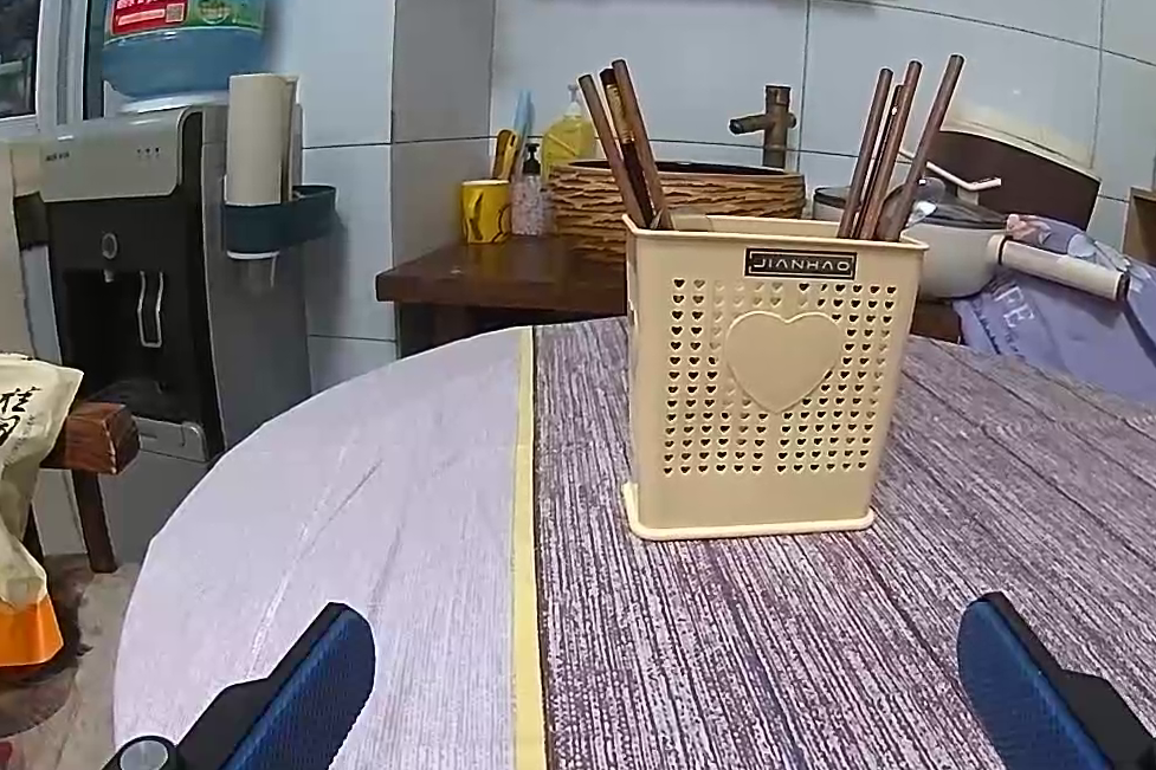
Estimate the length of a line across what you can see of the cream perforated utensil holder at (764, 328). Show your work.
Actual span ≈ 13.3 cm
Edge pixels: (630, 375), (898, 378)
Span in the image = √((898 - 630)² + (378 - 375)²) = 268 px
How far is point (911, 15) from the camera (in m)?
1.150
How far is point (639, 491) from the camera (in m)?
0.360
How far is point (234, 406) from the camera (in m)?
0.874
